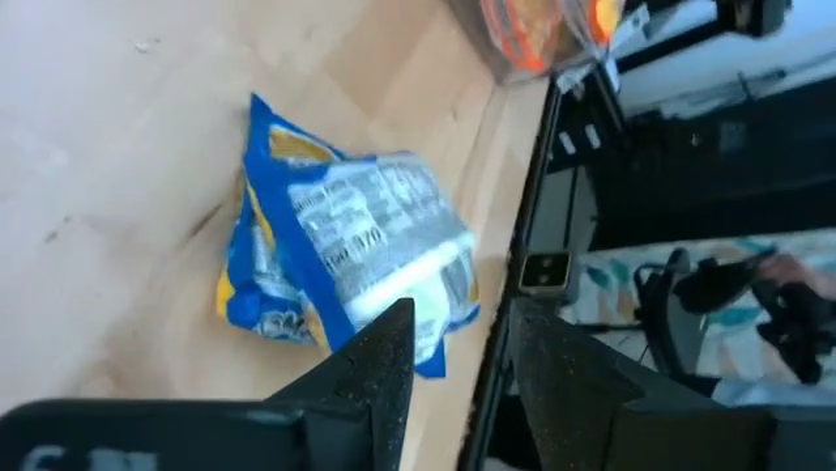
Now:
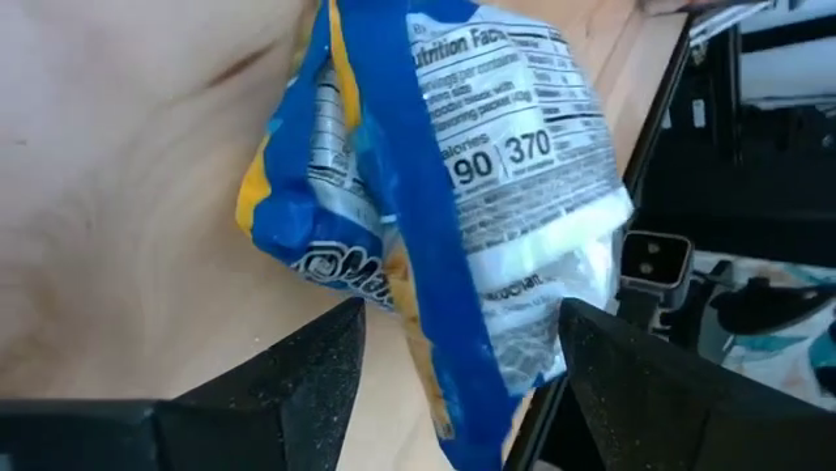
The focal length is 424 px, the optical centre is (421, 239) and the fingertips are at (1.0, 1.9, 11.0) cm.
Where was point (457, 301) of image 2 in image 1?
[345, 331]
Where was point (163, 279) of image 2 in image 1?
[179, 358]
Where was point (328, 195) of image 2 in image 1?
[266, 287]
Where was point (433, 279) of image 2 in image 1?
[330, 321]
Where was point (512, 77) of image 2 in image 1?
[352, 204]
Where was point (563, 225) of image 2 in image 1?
[397, 275]
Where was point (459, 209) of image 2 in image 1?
[335, 280]
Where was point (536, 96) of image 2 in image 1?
[367, 210]
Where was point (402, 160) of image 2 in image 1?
[300, 262]
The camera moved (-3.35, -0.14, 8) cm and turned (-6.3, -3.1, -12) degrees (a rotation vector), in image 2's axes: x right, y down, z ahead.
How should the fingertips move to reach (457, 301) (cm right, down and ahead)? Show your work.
Match in image 1: (345, 331)
Lens distortion: small
Without the rotation = (345, 331) rotated by (6.3, 3.1, 12) degrees = (357, 268)
Shift in x = 357 - 457 = -100 px
Pixels from centre = 357 - 421 = -64 px
Depth = (focal length * move right - pixels from centre * move ahead) / shift = (424 * (-3.35) - (-64) * 8) / (-100) = (-1420.4 - (-512)) / (-100) = -908.4 / (-100) = 9.1 cm
Right of the camera = (x - centre x) * depth / focal length = (457 - 421) * 9.1 / 424 = 0.8 cm
Down from the camera = (y - centre y) * depth / focal length = (301 - 239) * 9.1 / 424 = 1.3 cm
Offset = (right, down, depth) - fingertips = (0.8, 1.3, 9.1) - (1.0, 1.9, 11.0) = (-0.2, -0.6, -1.9) cm
Between the fingers? maybe
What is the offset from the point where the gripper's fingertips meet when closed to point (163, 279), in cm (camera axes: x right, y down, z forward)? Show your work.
Match in image 1: (179, 358)
Lens distortion: small
Without the rotation = (179, 358) rotated by (6.3, 3.1, 12) degrees = (199, 259)
Shift in x = 199 - 163 = 36 px
Pixels from centre = 199 - 421 = -222 px
Depth = (focal length * move right - pixels from centre * move ahead) / shift = (424 * (-3.35) - (-222) * 8) / 36 = (-1420.4 - (-1776)) / 36 = 355.6 / 36 = 9.9 cm
Right of the camera = (x - centre x) * depth / focal length = (163 - 421) * 9.9 / 424 = -6.0 cm
Down from the camera = (y - centre y) * depth / focal length = (279 - 239) * 9.9 / 424 = 0.9 cm
Offset = (right, down, depth) - fingertips = (-6.0, 0.9, 9.9) - (1.0, 1.9, 11.0) = (-7.0, -1.0, -1.1) cm
Between the fingers? no
